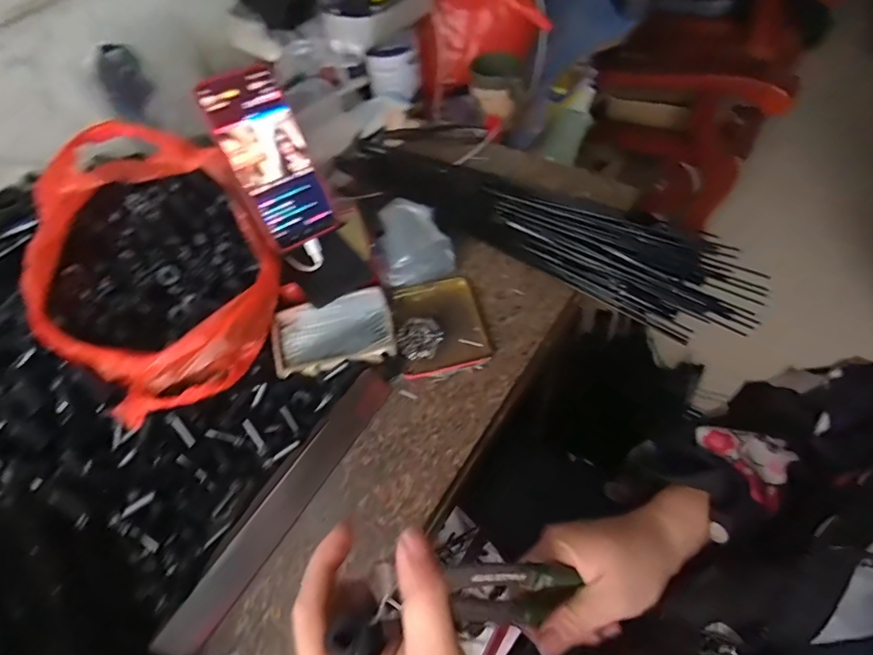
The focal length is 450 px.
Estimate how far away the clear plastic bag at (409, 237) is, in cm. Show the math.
Edges: (405, 199), (405, 286)
Physical size across the line of sight ≈ 11.0 cm
Size in the image = 286 − 199 = 87 px
Depth = focal length × physical size / size in the image = 450 × 11.0 / 87 = 56.9 cm
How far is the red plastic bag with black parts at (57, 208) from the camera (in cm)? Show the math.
Edges: (134, 122), (134, 430)
Physical size across the line of sight ≈ 29.7 cm
Size in the image = 430 − 122 = 308 px
Depth = focal length × physical size / size in the image = 450 × 29.7 / 308 = 43.4 cm
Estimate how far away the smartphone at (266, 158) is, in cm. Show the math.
Edges: (226, 72), (310, 240)
Physical size across the line of sight ≈ 18.6 cm
Size in the image = √((310 − 226)² + (240 − 72)²) = 188 px
Depth = focal length × physical size / size in the image = 450 × 18.6 / 188 = 44.5 cm
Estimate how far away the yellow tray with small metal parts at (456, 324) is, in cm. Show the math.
Edges: (403, 366), (493, 348)
Physical size across the line of sight ≈ 10.6 cm
Size in the image = √((493 − 403)² + (366 − 348)²) = 92 px
Depth = focal length × physical size / size in the image = 450 × 10.6 / 92 = 51.8 cm
